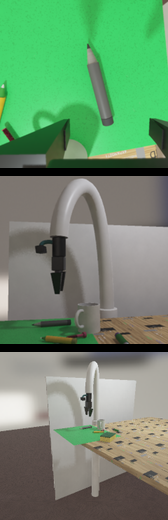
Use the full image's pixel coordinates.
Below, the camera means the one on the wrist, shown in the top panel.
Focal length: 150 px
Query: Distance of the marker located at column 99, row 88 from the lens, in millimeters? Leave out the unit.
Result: 222
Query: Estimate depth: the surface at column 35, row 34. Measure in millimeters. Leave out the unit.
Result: 231
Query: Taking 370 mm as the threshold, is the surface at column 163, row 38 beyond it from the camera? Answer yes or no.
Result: No.
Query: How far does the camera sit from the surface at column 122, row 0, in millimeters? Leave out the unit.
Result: 227
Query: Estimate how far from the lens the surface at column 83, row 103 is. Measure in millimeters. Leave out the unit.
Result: 244
